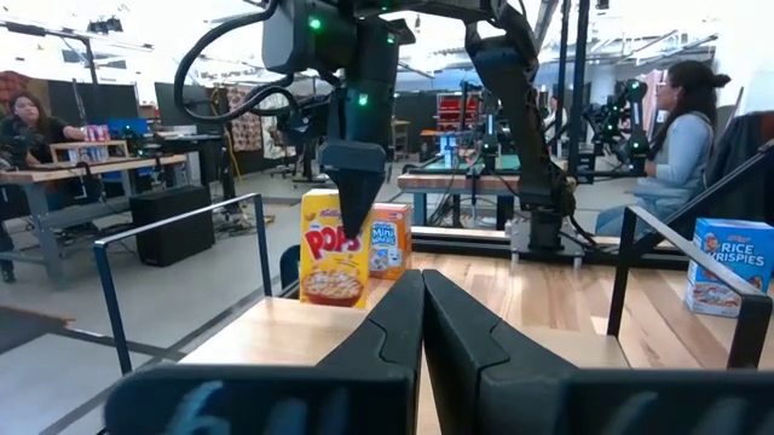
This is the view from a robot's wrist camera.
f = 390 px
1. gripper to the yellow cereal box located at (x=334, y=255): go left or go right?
left
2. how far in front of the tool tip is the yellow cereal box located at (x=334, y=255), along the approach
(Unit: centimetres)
27.9
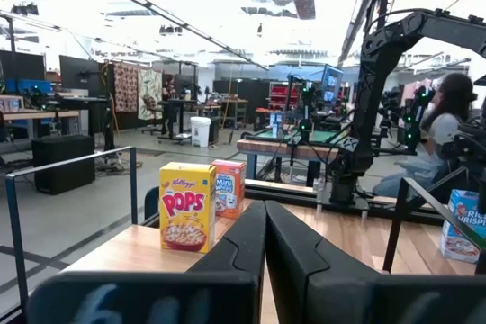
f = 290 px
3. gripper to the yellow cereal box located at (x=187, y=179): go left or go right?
left
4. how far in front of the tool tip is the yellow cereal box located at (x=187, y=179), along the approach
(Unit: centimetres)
26.6
